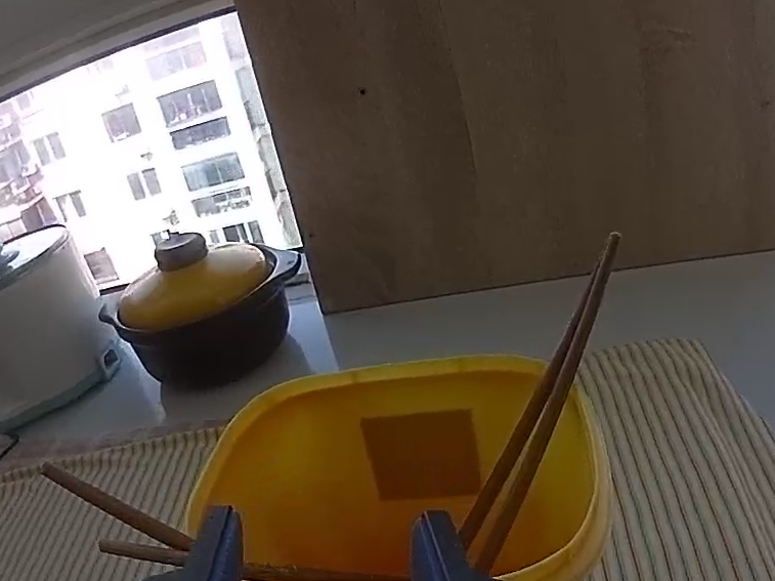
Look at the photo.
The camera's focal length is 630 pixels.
Trimming the picture from its right side, which would disappear sooner: the rice cooker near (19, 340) or the yellow lid?
The yellow lid.
Tallying items from right to left across the image, does the rice cooker get tallied before the yellow lid?
No.
